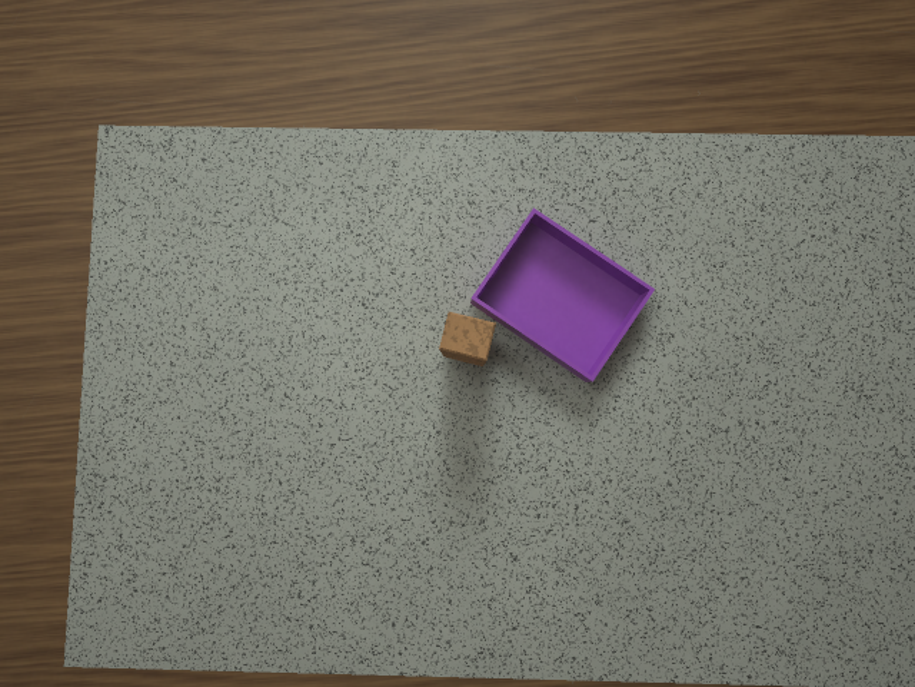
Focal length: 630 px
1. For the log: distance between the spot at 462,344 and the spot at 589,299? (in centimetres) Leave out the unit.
9
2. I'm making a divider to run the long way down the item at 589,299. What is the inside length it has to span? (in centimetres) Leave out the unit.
7
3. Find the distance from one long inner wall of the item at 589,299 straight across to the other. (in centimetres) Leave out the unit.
5
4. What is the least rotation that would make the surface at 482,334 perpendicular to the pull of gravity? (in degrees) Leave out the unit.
1
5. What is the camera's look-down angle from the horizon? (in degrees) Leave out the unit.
86
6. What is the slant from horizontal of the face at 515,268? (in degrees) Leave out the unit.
0
